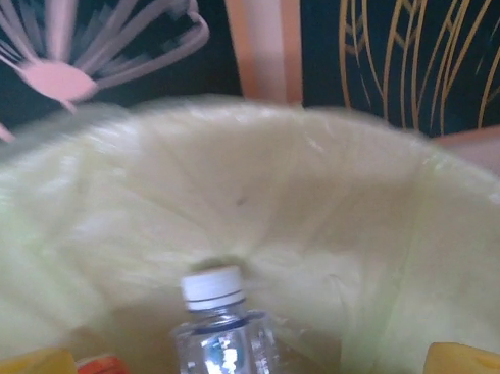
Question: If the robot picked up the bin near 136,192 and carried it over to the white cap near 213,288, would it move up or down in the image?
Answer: down

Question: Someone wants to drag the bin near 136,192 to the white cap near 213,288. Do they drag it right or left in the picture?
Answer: right

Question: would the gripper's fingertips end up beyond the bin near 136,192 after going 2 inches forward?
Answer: no

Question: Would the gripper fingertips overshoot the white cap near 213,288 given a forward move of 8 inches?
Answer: yes

